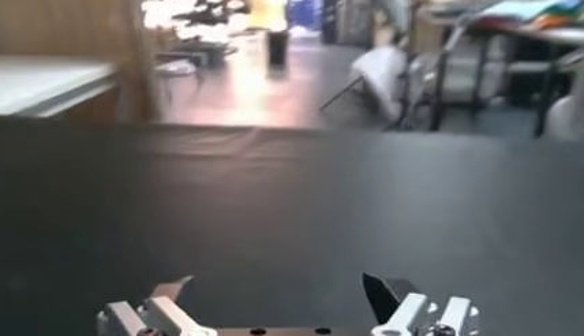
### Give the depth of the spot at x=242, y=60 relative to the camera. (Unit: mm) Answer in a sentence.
Seen from the camera, the spot at x=242, y=60 lies at a depth of 5475 mm.

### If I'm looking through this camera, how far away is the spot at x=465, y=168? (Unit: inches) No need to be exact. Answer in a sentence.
The distance from the camera to the spot at x=465, y=168 is 20 in.

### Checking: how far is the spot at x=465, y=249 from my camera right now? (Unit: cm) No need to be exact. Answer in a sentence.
The spot at x=465, y=249 lies at roughly 37 cm from the camera.

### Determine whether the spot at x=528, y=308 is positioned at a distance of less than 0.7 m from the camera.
Yes.

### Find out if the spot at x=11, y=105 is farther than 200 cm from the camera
No.

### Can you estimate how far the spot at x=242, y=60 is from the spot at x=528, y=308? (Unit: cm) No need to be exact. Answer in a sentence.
The actual distance between the spot at x=528, y=308 and the spot at x=242, y=60 is close to 541 cm.

